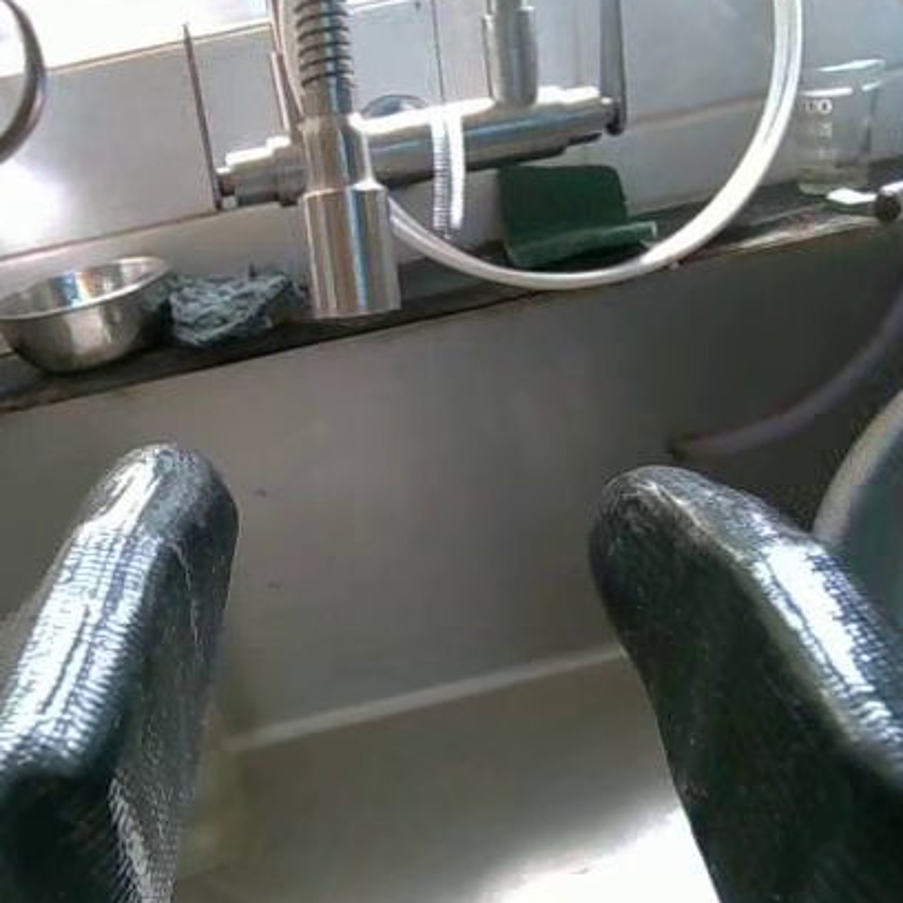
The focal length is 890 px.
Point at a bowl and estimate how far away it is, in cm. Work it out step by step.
Location: (85, 317)
Endpoints: (9, 343), (164, 291)
Apparent span = √((164 − 9)² + (343 − 291)²) = 163 px
Physical span ≈ 7.5 cm
Distance from the camera = focal length × physical span ÷ apparent span = 890 × 7.5 ÷ 163 = 41.0 cm
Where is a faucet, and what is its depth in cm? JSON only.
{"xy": [337, 162], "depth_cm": 22.7}
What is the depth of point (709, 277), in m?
0.433
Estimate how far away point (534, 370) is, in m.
0.439
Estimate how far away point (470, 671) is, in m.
0.509
